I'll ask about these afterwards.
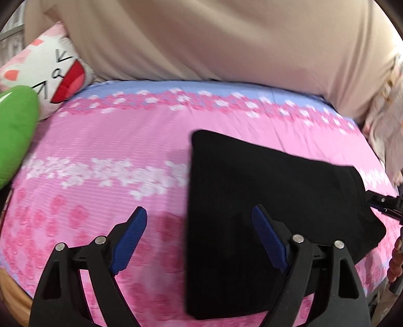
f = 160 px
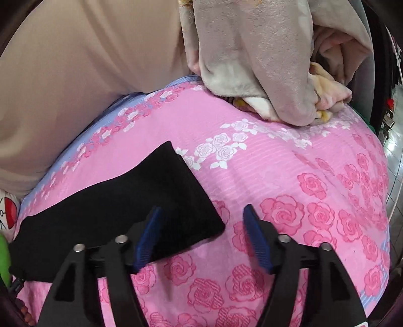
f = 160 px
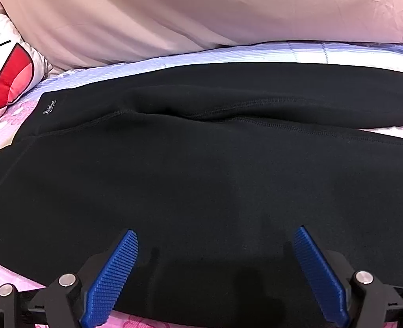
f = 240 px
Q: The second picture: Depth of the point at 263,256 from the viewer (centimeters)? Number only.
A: 6.9
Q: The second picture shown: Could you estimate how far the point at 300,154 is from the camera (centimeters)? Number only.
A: 19.2
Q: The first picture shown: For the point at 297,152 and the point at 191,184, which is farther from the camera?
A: point at 297,152
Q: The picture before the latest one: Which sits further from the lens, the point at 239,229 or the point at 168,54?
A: point at 168,54
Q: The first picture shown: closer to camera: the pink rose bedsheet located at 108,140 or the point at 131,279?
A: point at 131,279
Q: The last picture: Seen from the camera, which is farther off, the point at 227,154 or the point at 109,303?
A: point at 227,154
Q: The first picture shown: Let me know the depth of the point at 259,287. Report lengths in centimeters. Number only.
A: 12.4
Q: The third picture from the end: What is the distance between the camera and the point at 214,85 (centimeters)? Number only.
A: 50.2
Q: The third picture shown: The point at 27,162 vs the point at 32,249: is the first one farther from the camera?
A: yep
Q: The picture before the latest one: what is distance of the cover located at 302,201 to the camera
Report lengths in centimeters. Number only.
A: 12.2
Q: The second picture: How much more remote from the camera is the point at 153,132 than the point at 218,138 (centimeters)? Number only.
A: 7.0
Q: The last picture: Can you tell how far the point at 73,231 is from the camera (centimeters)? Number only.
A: 18.5
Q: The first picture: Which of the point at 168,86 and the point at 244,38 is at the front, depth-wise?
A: point at 244,38
